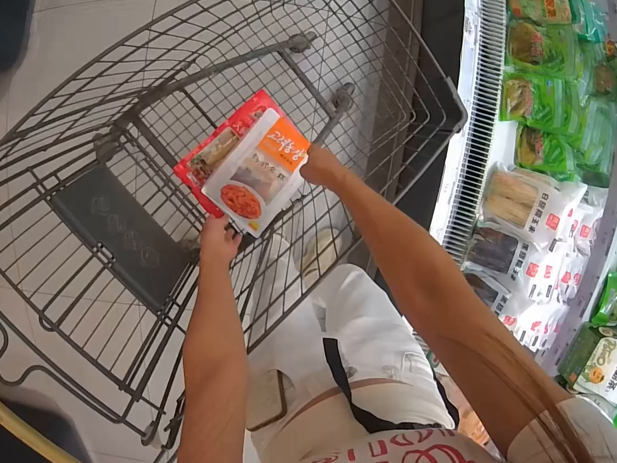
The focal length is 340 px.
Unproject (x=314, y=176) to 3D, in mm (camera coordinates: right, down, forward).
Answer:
(10, -84, 515)

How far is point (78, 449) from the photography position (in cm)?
144.6

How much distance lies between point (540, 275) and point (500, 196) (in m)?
0.232

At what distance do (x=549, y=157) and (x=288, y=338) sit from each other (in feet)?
2.748

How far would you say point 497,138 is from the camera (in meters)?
0.777

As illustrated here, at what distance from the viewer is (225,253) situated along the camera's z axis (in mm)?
548

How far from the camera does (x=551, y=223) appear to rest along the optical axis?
26.80 inches

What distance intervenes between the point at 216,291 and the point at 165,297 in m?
0.126

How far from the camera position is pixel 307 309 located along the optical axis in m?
0.693

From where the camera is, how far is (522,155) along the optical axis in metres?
0.791

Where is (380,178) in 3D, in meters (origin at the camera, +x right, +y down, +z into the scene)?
(0.251, -0.184, 1.147)

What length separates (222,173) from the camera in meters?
0.667

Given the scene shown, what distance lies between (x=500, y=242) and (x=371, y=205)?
1.905ft

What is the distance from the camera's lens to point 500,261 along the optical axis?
797 millimetres

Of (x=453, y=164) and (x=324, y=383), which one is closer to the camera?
(x=324, y=383)

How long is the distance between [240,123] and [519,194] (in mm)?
686

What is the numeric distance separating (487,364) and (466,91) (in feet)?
2.359

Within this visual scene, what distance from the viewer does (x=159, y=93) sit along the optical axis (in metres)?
0.635

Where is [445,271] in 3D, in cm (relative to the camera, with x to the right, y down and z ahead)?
(13.3, 3.6, 30.8)
